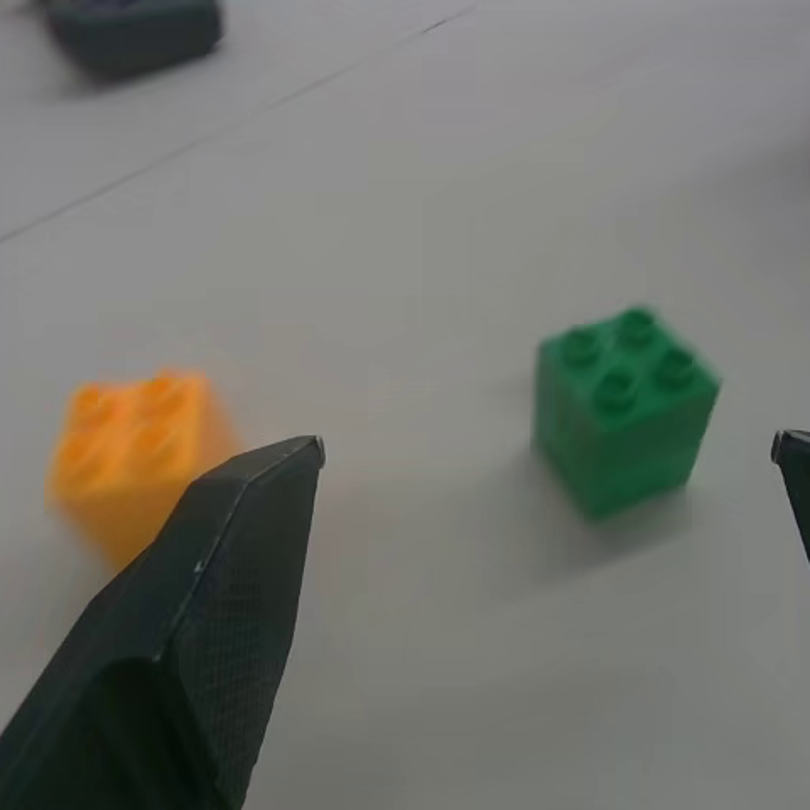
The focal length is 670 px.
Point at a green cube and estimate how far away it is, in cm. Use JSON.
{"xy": [625, 409], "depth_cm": 13.8}
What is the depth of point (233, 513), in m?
0.068
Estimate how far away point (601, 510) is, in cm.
15.4
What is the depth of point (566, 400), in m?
0.149
